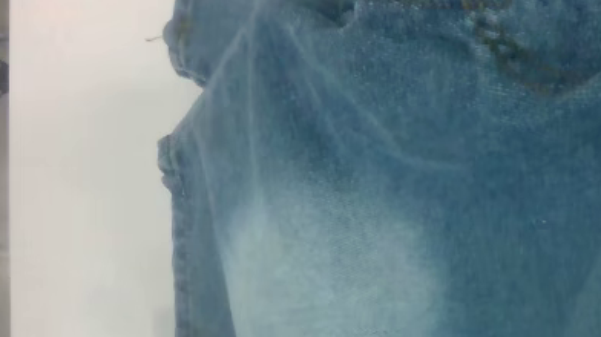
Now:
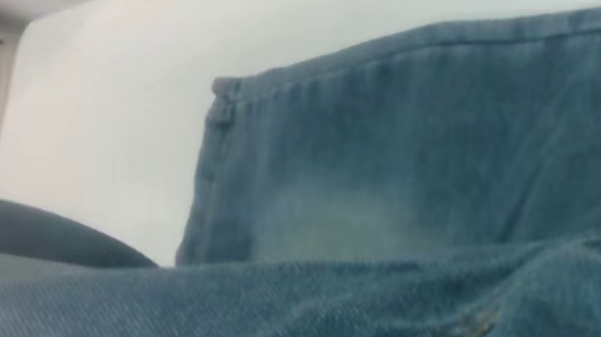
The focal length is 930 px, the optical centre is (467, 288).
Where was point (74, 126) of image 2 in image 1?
out of view
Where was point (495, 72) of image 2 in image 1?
out of view
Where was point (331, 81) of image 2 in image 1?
out of view
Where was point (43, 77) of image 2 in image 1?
out of view
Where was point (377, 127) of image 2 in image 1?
out of view
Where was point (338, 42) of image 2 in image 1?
out of view
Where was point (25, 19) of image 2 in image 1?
out of view
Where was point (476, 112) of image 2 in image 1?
out of view
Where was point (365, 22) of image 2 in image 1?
out of view
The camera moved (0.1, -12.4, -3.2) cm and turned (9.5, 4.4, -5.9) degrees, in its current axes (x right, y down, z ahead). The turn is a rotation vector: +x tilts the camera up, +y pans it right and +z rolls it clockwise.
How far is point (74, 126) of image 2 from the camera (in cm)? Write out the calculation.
Match in image 1: out of view, so can't triangulate
Depth ≈ 70.8 cm
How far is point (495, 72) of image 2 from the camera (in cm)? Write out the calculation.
Match in image 1: out of view, so can't triangulate
Depth ≈ 35.7 cm
